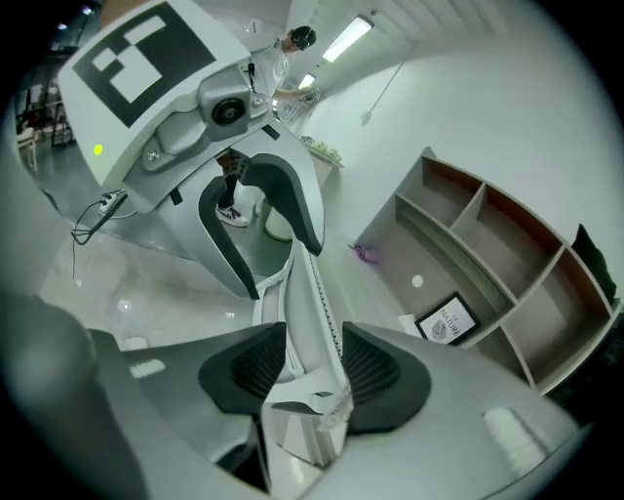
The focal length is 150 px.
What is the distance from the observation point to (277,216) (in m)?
1.18

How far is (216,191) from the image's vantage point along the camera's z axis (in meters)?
0.10

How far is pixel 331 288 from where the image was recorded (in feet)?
1.43

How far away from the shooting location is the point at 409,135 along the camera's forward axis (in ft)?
2.22

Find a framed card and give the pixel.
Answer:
(451, 320)

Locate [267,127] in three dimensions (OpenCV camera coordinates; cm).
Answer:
(-3.7, -10.4, 10.0)

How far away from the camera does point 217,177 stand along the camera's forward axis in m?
0.09

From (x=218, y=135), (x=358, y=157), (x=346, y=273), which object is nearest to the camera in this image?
(x=218, y=135)

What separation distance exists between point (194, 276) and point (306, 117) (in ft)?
16.89

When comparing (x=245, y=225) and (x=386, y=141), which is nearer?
(x=386, y=141)

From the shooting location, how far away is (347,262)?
610mm

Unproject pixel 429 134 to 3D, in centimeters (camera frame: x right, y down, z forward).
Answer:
(65.8, -65.5, 55.9)

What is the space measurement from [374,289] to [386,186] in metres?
0.64

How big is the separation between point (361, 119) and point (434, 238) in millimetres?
1453

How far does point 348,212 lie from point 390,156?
1.596 feet

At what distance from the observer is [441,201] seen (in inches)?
19.38

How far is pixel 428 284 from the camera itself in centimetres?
50.4

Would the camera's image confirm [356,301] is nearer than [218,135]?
No
